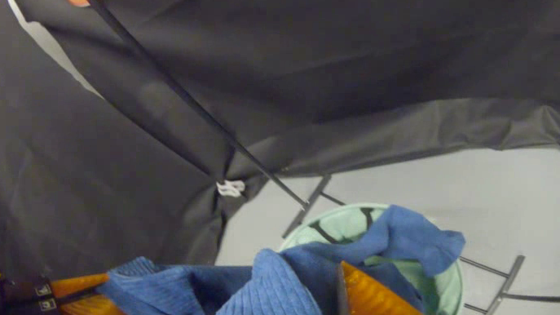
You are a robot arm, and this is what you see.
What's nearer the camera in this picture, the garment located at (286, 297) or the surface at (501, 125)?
The garment located at (286, 297).
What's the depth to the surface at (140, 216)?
106.6 centimeters.
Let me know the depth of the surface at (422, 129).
85.6 centimeters.
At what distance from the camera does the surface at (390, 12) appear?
50.4 centimeters.
